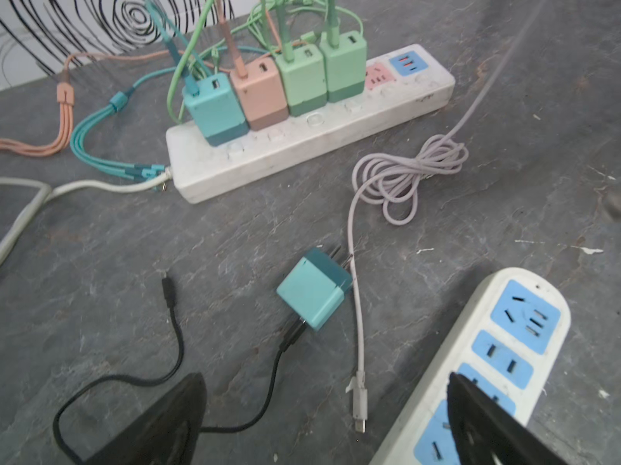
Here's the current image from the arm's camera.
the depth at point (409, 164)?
0.233m

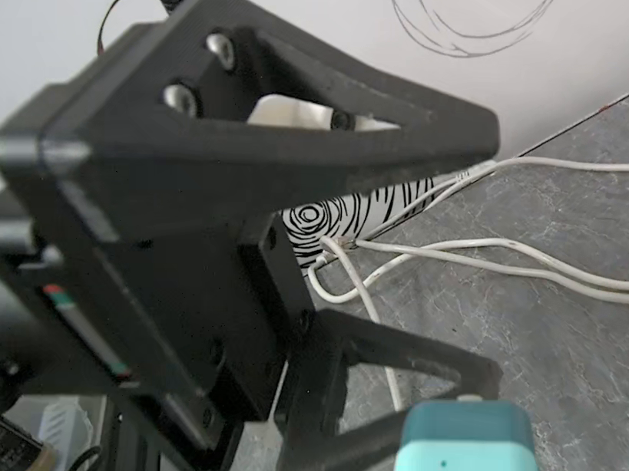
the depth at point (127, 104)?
0.106m

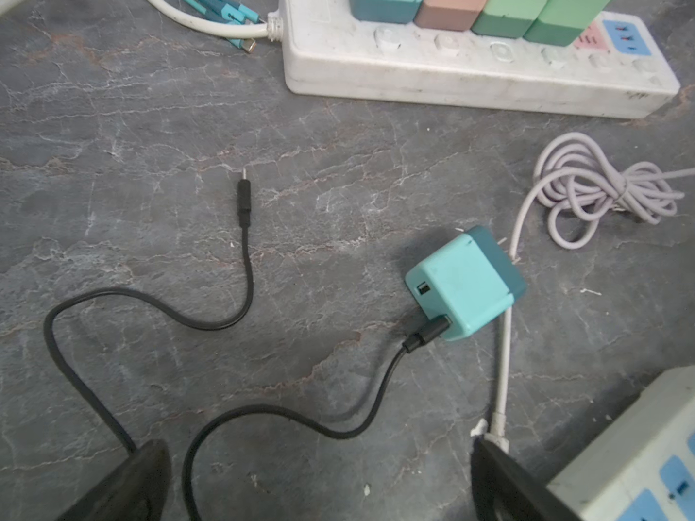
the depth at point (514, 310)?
0.199m

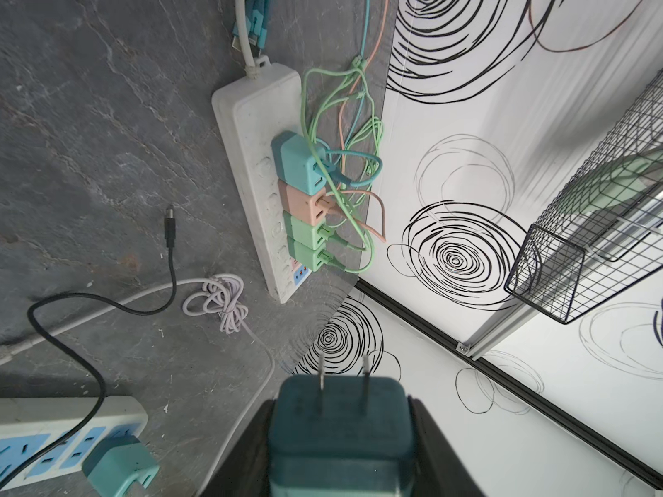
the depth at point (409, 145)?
0.561m

